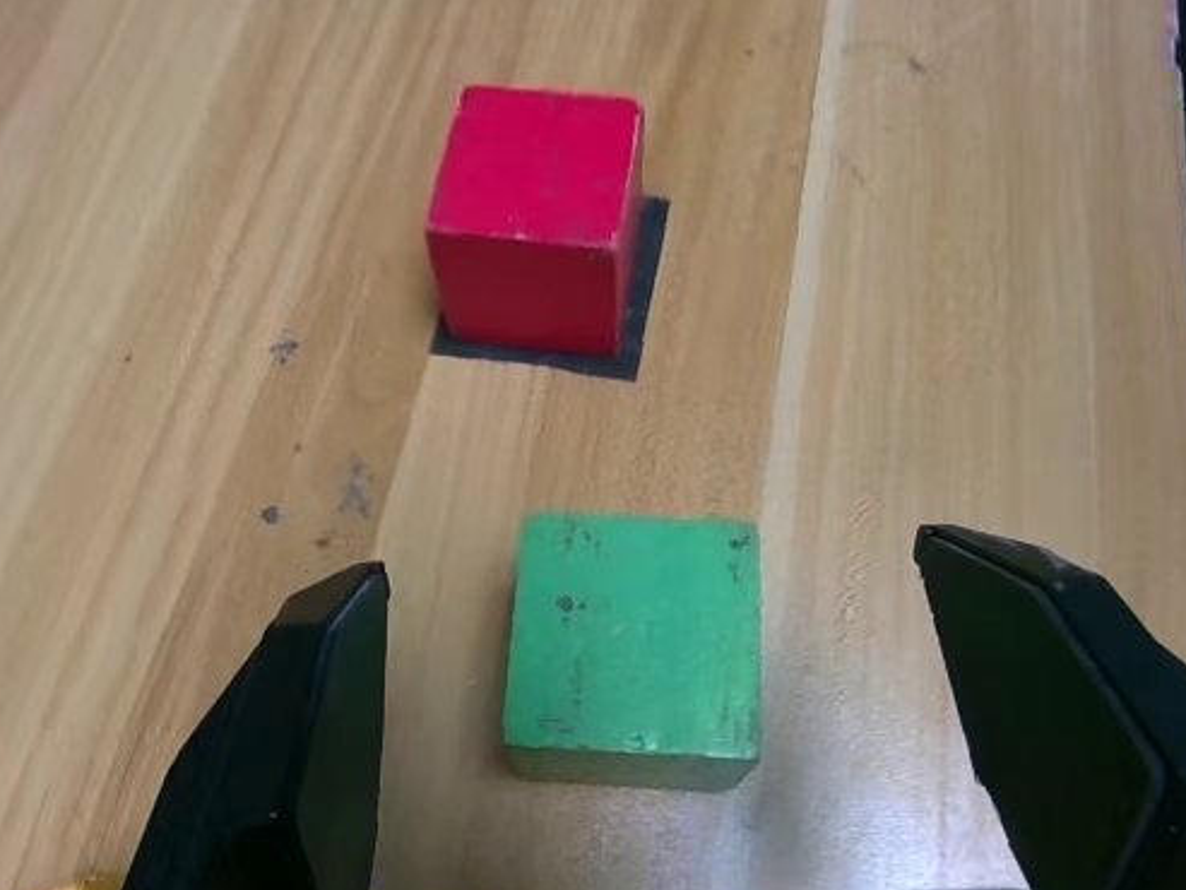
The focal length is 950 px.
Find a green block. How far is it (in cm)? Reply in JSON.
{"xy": [638, 619], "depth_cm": 16.3}
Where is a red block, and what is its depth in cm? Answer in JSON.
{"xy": [535, 198], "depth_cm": 19.5}
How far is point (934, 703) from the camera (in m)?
0.189
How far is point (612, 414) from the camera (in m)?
0.219
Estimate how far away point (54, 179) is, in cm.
25.6
